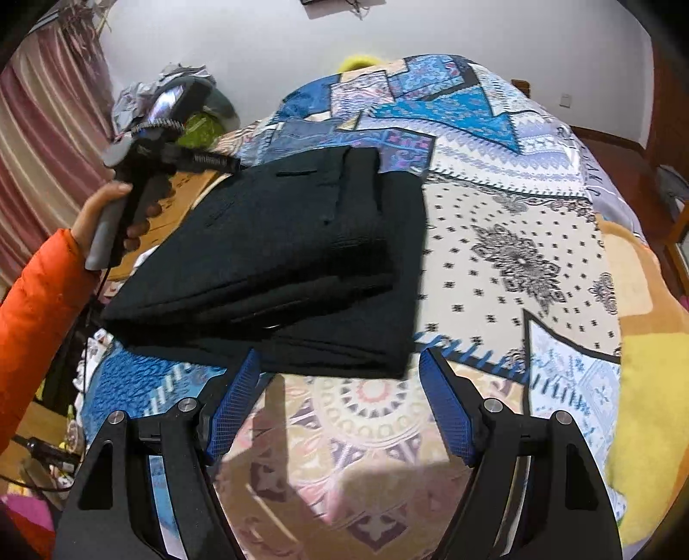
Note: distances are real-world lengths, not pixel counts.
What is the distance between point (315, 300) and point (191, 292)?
2.80 inches

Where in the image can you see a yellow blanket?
(646, 409)

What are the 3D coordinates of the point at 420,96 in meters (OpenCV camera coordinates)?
(0.204, -0.461, 0.504)

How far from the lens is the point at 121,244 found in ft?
0.663

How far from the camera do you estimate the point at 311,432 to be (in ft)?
0.349

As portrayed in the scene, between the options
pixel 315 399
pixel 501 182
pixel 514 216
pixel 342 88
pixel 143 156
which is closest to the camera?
pixel 315 399

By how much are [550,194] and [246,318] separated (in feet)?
1.186

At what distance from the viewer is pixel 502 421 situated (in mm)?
60

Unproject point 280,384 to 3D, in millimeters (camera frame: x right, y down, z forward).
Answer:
(-29, 50, 129)

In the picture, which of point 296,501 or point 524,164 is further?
point 524,164

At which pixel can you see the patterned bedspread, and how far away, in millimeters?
(517, 241), 211 millimeters

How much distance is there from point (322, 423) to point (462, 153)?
36.4 centimetres

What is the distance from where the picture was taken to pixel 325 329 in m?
0.135

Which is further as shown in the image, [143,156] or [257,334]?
[143,156]

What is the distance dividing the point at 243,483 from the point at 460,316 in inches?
5.72

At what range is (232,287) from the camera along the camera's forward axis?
13.3 centimetres

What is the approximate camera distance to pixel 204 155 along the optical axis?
0.720 feet

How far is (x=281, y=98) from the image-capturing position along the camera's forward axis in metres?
1.321

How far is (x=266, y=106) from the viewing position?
138.1cm
